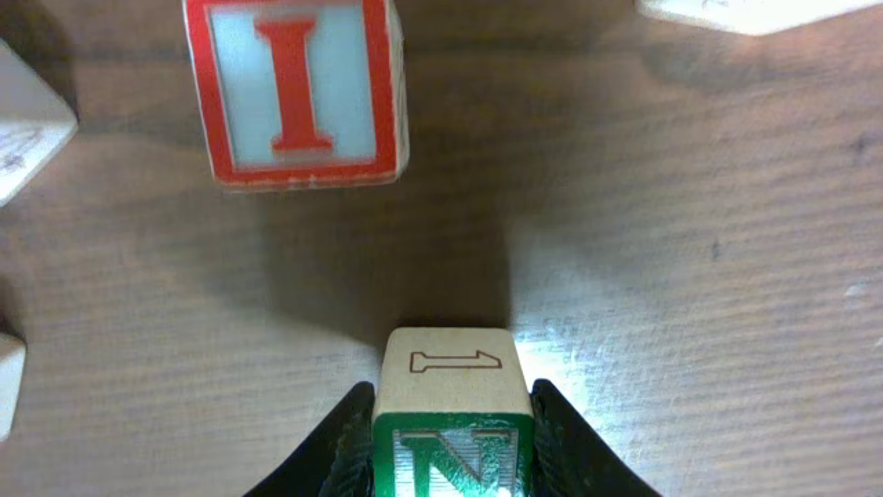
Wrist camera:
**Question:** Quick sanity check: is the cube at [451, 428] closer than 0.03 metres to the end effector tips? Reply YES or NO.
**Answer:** YES.

